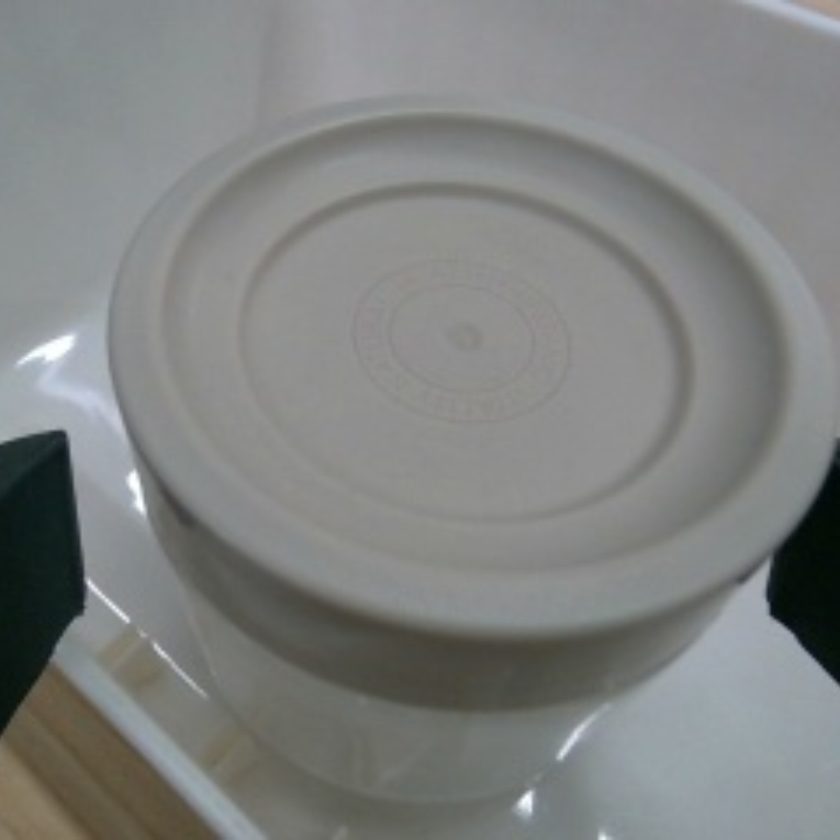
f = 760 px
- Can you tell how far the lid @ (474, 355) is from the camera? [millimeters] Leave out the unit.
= 84
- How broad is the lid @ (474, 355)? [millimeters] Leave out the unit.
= 74
